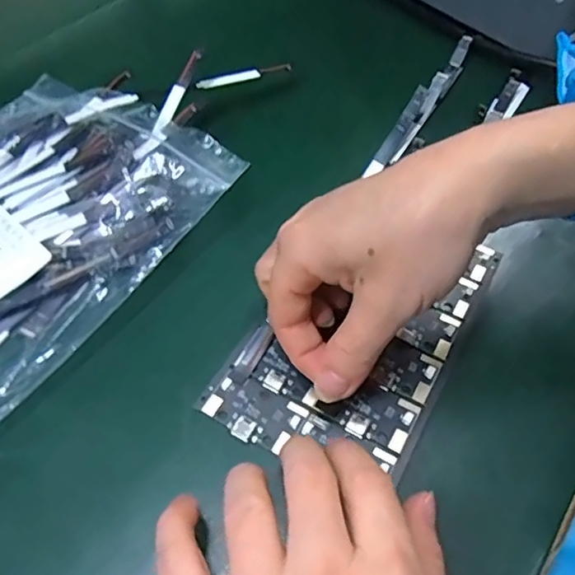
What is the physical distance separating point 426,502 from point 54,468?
0.423 feet

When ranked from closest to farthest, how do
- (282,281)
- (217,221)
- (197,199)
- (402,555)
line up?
(402,555)
(282,281)
(197,199)
(217,221)

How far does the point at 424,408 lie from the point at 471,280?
67 millimetres

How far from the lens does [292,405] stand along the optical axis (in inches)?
8.32

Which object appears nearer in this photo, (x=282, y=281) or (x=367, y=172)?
(x=282, y=281)

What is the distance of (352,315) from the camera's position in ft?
0.616

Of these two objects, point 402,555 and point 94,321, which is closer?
point 402,555

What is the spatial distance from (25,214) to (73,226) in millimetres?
22

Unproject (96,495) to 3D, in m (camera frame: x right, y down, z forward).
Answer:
(-0.067, 0.073, 0.196)

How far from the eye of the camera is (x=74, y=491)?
0.197 metres

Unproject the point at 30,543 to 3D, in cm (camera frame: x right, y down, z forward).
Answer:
(-8.6, 8.6, 18.7)

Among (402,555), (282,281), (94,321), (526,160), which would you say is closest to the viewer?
(402,555)

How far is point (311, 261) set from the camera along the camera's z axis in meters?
0.182

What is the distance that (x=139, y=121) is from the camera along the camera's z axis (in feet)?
0.871

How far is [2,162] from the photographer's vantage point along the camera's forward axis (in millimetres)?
266

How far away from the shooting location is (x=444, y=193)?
16.3 centimetres

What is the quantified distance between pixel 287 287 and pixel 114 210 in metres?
0.102

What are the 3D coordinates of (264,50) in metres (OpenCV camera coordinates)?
(-0.017, -0.178, 0.419)

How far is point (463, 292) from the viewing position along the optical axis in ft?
0.795

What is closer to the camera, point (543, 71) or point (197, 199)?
point (197, 199)

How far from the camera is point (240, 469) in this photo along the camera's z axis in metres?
0.171

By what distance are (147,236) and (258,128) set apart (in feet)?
0.466

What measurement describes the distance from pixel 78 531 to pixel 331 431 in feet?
0.307
